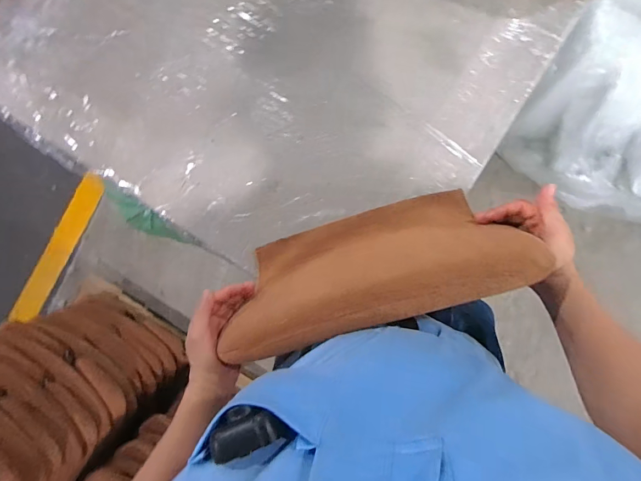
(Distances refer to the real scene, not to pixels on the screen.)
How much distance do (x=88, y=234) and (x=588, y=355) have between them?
1.77 m

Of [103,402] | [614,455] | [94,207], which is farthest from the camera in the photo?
[94,207]

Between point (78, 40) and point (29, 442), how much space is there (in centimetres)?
86.2

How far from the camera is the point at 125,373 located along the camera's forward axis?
1174 millimetres

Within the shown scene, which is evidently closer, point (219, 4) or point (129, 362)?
point (219, 4)

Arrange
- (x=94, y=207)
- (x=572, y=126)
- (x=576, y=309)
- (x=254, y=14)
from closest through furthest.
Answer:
(x=576, y=309), (x=254, y=14), (x=572, y=126), (x=94, y=207)

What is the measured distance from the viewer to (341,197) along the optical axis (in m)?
0.63

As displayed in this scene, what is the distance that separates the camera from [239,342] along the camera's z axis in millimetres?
482

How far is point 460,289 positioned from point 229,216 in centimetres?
41.3

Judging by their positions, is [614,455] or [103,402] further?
[103,402]

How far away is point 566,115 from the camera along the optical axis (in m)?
0.91

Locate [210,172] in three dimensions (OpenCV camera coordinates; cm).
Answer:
(-19.4, -12.0, 66.8)

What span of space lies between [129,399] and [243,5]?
3.620ft

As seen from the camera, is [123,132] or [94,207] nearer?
[123,132]

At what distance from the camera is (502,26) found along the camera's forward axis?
57.1 centimetres

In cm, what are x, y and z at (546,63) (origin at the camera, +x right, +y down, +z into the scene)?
(34.2, -26.7, 57.2)

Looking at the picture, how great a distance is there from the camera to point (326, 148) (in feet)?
2.08

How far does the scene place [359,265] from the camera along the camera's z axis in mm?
513

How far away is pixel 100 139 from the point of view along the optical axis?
697 mm

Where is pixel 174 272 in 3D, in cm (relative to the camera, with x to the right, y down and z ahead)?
(-59.4, 12.9, 154.2)

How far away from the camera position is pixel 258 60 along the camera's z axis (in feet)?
2.12

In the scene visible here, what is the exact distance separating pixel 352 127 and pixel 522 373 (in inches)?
45.06

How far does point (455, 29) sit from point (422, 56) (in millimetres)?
59
